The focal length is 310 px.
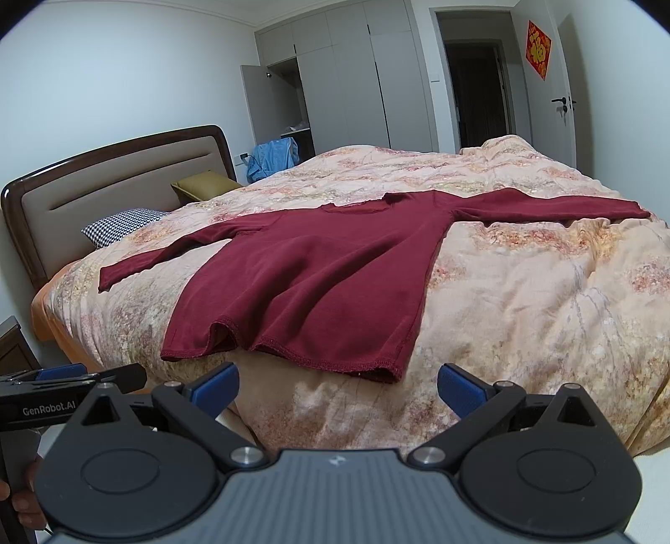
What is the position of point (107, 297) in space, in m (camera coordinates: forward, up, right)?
(0.539, -0.013, -0.504)

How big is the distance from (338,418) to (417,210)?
1.411 feet

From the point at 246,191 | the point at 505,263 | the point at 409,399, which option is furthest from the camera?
the point at 246,191

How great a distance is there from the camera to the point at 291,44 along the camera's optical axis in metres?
2.611

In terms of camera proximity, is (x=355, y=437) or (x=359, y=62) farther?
(x=359, y=62)

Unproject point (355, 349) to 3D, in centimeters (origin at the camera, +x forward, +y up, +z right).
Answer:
(29.1, -5.5, 1.6)

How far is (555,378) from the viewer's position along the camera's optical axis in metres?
0.214

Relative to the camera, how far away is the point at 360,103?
2754 millimetres

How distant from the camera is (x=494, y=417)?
69mm

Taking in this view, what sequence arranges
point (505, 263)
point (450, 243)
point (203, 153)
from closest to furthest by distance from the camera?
point (505, 263) < point (450, 243) < point (203, 153)

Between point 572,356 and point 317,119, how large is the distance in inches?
133.93

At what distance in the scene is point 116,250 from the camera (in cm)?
80.3

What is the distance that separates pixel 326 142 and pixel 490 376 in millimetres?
3326

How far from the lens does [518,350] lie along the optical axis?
0.810 ft

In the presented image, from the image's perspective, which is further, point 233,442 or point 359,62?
point 359,62

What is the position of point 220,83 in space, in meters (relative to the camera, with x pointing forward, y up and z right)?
(2.353, 2.015, -1.150)

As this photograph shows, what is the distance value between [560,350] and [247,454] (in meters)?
0.276

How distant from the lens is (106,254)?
779 millimetres

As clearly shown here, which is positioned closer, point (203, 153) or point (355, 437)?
point (355, 437)

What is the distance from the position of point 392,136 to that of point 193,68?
205.9 centimetres

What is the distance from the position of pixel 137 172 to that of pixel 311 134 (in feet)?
6.829

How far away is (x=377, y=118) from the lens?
2780 mm

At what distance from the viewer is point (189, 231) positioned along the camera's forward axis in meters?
0.814
